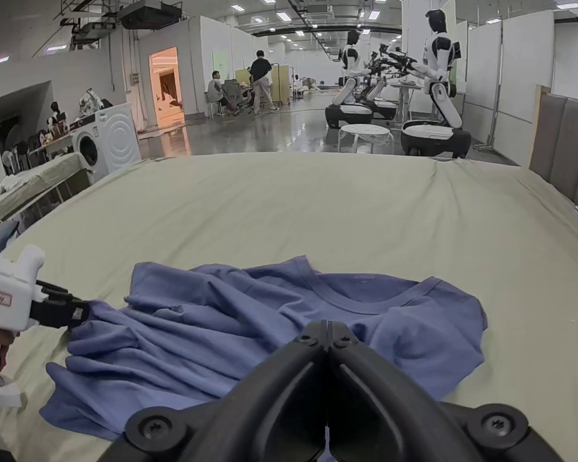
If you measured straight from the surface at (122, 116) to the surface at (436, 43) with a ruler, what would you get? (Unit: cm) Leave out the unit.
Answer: 329.4
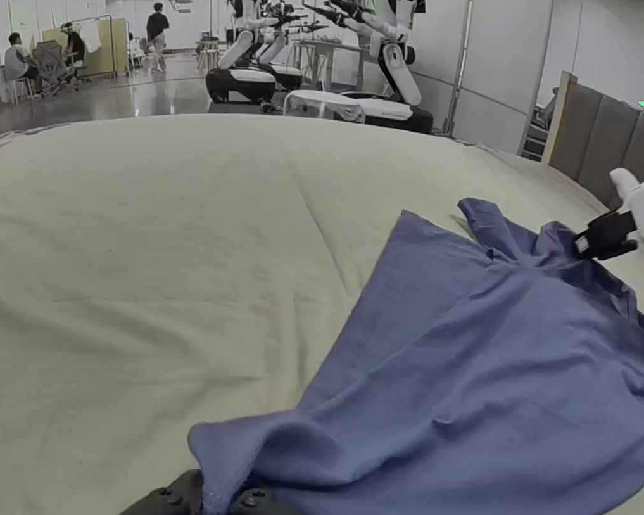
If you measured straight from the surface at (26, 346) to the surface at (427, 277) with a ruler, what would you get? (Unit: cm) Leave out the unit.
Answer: 34.9
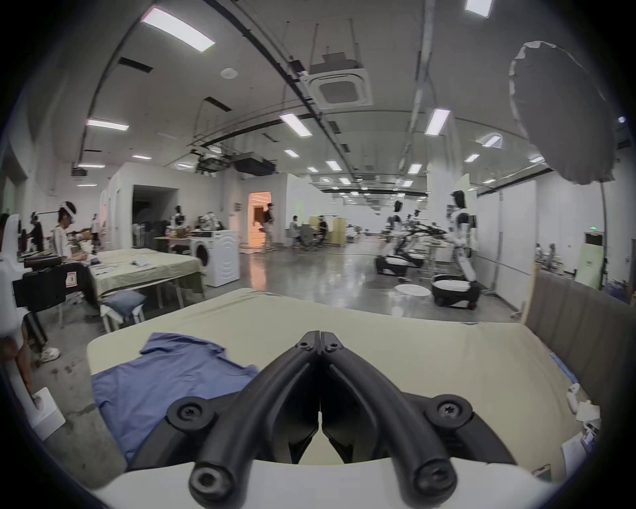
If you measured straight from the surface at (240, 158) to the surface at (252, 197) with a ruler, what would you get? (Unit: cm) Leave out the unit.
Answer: 212.2
